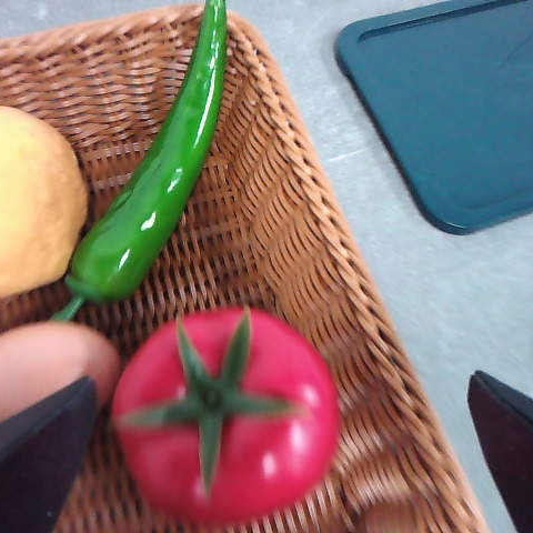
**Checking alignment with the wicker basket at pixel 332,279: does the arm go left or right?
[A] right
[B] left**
A

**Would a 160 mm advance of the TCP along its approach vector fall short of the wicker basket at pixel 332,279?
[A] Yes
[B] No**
B

